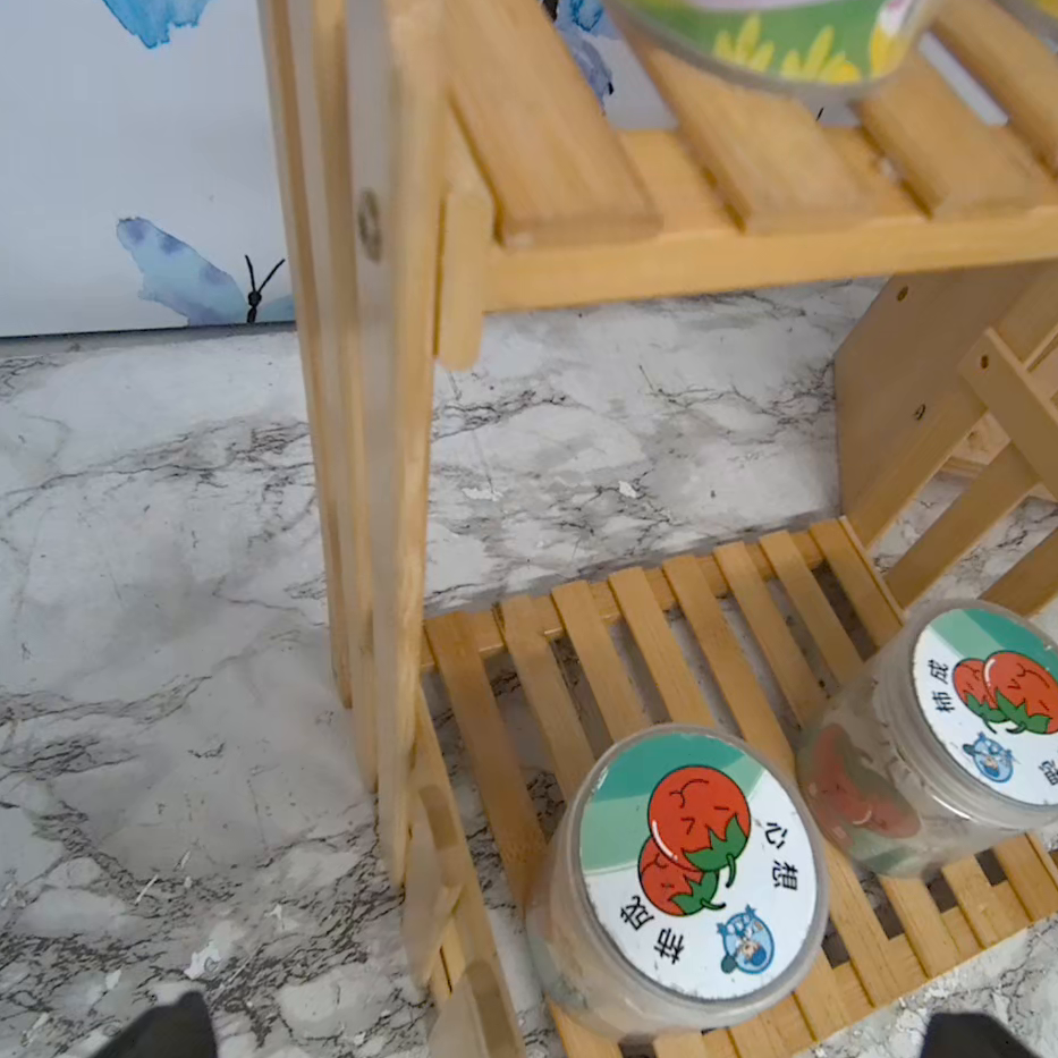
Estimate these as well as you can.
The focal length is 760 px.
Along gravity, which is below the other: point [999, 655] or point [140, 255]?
point [140, 255]
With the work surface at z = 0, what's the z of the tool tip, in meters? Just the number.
0.222
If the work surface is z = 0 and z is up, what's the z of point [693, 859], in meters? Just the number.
0.108
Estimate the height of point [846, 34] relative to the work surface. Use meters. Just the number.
0.287
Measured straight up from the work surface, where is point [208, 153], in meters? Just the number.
0.077
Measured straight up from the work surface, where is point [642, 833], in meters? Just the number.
0.107
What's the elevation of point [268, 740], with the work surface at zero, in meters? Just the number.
0.000
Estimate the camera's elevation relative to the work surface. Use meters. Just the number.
0.327
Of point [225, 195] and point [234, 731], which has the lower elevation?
point [234, 731]
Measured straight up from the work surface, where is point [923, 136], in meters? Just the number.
0.280
